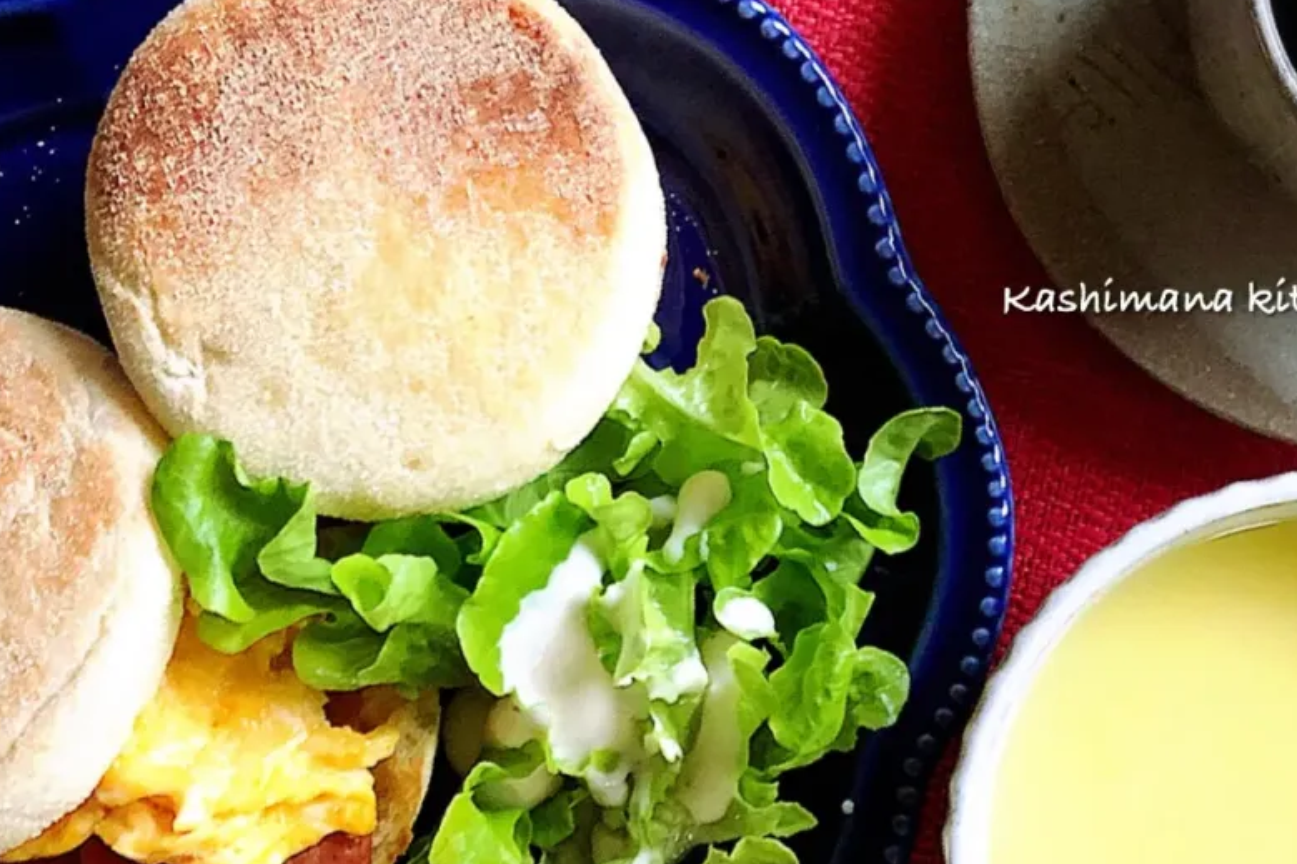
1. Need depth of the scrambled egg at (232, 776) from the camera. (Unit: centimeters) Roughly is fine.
About 44 cm.
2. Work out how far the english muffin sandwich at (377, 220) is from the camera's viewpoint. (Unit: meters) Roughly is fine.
About 0.43 m.
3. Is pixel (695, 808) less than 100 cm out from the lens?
Yes.
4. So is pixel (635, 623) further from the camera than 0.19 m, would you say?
Yes.
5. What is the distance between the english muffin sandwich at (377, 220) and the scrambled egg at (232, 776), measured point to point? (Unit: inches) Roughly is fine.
About 4 in.
